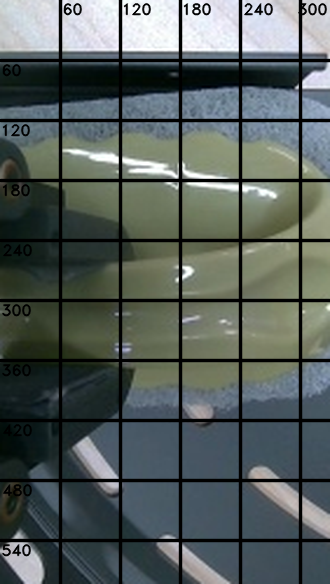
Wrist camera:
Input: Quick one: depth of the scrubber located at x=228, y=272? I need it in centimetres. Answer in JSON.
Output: {"answer_cm": 9.2}
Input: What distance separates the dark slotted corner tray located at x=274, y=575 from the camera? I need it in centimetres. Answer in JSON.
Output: {"answer_cm": 17.8}
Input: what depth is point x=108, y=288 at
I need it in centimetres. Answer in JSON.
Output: {"answer_cm": 9.3}
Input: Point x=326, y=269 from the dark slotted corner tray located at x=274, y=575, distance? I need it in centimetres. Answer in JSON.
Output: {"answer_cm": 12.9}
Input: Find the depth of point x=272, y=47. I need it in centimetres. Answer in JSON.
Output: {"answer_cm": 14.3}
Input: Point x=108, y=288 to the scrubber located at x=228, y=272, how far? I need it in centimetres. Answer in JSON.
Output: {"answer_cm": 2.2}
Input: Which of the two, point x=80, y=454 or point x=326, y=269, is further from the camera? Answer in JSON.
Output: {"answer": "point x=80, y=454"}
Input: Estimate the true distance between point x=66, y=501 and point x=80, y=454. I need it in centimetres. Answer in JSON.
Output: {"answer_cm": 1.8}
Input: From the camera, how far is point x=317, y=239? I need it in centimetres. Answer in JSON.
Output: {"answer_cm": 9.4}
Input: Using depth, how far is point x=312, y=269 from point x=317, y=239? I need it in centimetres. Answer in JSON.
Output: {"answer_cm": 0.6}
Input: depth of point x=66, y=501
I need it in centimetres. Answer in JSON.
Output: {"answer_cm": 17.6}
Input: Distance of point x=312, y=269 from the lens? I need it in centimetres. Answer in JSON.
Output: {"answer_cm": 9.5}
